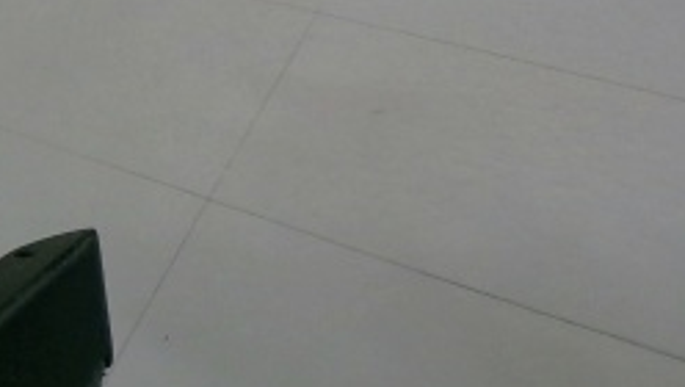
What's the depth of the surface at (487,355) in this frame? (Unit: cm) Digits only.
17.2
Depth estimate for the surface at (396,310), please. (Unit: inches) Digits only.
7.1
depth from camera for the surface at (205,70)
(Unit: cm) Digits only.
23.6
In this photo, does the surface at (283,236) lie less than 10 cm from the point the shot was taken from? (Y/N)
N
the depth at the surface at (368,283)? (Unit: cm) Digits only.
18.6
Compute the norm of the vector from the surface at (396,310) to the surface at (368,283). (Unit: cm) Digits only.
1.2
